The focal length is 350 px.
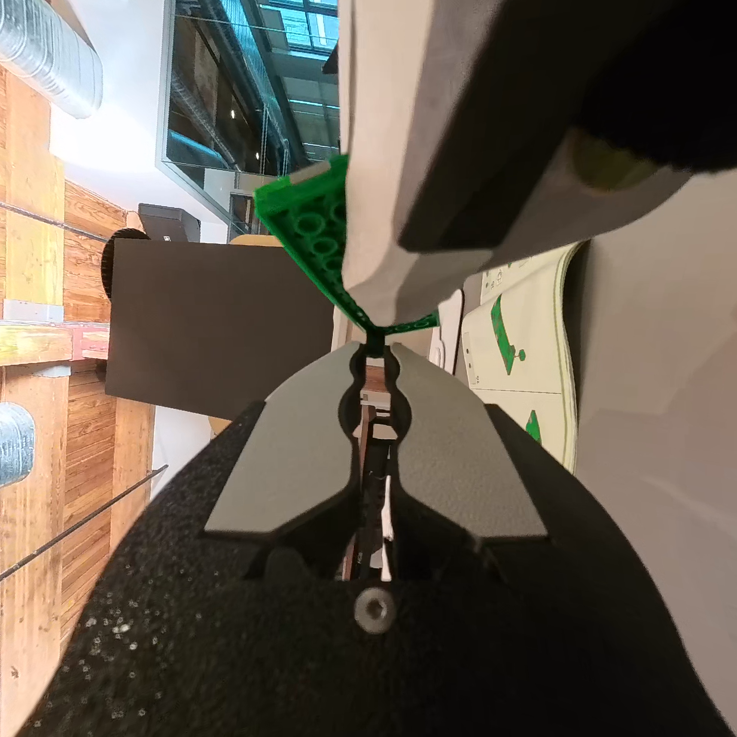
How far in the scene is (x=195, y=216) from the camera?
3.730 metres

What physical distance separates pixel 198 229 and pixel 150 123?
141.7cm

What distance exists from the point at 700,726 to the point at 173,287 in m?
0.688

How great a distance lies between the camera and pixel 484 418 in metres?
0.090

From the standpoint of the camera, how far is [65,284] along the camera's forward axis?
3.065 metres

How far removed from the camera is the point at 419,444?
8.2 cm

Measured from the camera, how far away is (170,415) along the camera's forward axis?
13.016ft

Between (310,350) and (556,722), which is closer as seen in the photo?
(556,722)

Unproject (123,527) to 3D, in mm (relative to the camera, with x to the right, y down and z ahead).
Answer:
(-2806, 1824, 3984)

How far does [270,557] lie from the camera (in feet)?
0.195

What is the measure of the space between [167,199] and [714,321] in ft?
13.078

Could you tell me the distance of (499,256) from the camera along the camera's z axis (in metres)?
0.061

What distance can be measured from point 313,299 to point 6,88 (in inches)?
141.34

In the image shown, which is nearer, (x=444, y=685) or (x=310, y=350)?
(x=444, y=685)

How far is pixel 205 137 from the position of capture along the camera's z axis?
13.276 ft

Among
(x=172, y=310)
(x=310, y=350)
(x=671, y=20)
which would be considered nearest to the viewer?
(x=671, y=20)

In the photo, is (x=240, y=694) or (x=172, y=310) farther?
(x=172, y=310)

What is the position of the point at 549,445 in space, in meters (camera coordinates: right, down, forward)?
(0.115, 0.049, 0.218)

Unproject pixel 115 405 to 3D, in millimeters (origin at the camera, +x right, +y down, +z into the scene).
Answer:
(-2798, 409, 3858)

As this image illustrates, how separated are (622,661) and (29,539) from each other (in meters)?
4.043

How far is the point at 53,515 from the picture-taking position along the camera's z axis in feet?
9.147

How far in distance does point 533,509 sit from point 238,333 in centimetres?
55.4

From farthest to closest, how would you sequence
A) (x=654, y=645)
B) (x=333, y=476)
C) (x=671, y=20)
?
1. (x=333, y=476)
2. (x=654, y=645)
3. (x=671, y=20)
